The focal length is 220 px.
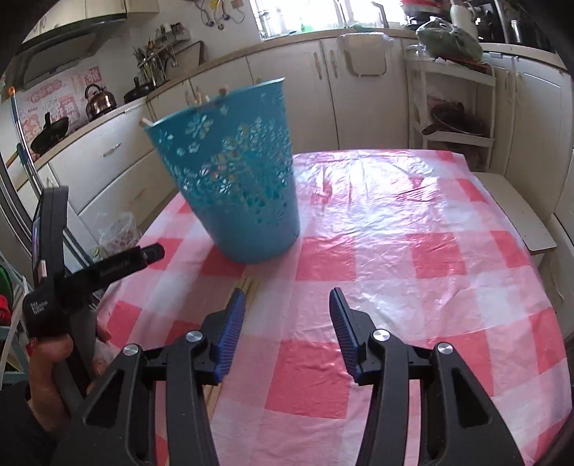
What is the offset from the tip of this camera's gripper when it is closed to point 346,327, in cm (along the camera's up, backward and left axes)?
(-0.1, 4.2, -2.4)

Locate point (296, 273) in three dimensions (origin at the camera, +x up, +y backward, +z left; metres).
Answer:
(-0.031, -0.205, -0.009)

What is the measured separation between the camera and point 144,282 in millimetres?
234

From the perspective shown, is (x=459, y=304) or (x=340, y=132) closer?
(x=459, y=304)

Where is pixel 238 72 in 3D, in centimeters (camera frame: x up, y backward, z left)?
(85.6, -86.4, 24.6)

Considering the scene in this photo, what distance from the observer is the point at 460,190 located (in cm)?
23.4

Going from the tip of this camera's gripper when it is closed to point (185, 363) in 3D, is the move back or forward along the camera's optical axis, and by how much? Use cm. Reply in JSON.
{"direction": "back", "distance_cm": 6.8}

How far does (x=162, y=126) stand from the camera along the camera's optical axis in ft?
0.39

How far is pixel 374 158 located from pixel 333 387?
33.9 centimetres

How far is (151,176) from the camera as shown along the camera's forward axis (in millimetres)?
1201

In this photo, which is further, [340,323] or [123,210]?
[123,210]

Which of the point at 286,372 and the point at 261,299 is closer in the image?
the point at 286,372

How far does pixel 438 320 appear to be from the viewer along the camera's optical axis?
13.4 centimetres

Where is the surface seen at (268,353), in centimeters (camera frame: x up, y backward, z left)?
(-8.5, -15.2, 1.4)

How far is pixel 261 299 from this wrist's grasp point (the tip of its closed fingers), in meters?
0.07

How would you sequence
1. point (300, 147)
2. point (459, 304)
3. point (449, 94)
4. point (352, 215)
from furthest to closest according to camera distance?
point (300, 147) → point (449, 94) → point (352, 215) → point (459, 304)

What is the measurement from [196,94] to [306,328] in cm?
131.5

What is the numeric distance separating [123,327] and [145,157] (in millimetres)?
1343

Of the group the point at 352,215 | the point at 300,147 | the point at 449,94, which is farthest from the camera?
the point at 300,147

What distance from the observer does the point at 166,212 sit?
34.0cm

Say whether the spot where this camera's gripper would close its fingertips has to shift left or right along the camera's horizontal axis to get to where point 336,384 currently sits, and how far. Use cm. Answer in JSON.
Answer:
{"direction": "right", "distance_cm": 3.2}

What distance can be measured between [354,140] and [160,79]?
1.62 m

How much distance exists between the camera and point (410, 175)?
280 mm

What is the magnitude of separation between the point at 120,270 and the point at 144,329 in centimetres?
8.6

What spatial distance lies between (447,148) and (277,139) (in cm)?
92.4

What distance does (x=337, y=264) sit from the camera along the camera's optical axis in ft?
0.66

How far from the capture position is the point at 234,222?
7.26 inches
